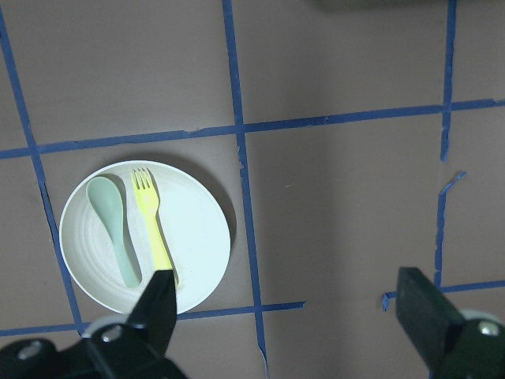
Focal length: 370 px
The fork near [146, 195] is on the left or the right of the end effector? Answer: Left, no doubt.
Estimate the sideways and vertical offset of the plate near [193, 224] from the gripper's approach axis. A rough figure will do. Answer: You'd move 10 cm left and 7 cm down.
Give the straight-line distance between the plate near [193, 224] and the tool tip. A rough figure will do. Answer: 31 cm.
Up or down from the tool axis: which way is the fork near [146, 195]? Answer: The gripper should go down.
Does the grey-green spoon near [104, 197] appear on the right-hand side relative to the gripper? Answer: Nope
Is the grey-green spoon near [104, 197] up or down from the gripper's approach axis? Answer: Move the gripper down.
